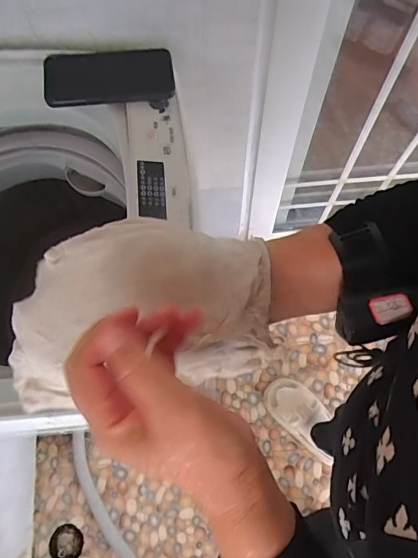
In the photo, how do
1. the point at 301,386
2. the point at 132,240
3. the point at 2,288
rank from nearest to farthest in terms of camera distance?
the point at 132,240
the point at 2,288
the point at 301,386

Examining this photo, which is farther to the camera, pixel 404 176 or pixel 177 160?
pixel 404 176

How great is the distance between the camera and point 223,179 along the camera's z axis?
101.3 cm

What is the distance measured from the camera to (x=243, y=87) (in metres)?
0.73

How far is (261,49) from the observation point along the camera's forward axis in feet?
2.16

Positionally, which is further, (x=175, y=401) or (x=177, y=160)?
(x=177, y=160)

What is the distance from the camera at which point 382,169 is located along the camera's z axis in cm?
110.7

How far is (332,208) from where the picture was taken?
1.25m

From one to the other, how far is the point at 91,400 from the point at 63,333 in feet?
0.35

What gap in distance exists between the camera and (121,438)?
0.24 metres

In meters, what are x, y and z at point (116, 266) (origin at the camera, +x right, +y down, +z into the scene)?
(-0.070, -0.009, 0.335)

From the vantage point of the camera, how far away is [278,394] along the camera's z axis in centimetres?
128.7

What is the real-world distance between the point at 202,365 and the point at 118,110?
396mm

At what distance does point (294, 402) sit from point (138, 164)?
891 millimetres

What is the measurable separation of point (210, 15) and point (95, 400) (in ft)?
1.80

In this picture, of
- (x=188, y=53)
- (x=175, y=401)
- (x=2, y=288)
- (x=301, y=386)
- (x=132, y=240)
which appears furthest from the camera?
(x=301, y=386)

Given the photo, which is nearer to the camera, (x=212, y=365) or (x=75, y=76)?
(x=212, y=365)

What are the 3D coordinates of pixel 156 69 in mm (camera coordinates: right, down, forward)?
(-74, -292, 617)

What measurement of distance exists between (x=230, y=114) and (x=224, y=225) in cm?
53.0

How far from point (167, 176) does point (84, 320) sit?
28.1 cm

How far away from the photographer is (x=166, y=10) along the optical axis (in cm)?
58.8

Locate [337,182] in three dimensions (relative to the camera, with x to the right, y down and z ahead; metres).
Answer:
(0.325, -0.244, 1.117)

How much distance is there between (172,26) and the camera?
0.61 meters
